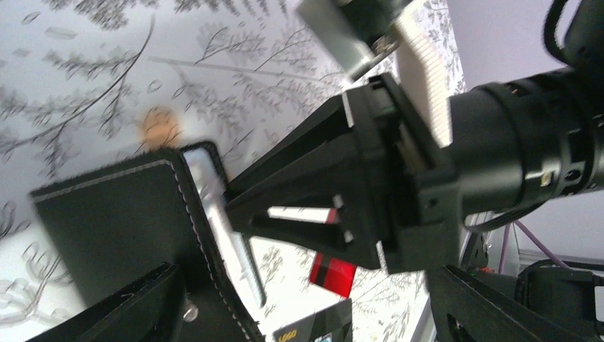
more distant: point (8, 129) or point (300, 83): point (300, 83)
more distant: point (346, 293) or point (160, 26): point (346, 293)
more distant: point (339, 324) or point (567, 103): point (339, 324)
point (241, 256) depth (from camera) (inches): 6.6
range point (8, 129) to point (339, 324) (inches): 9.1
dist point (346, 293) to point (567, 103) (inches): 7.6
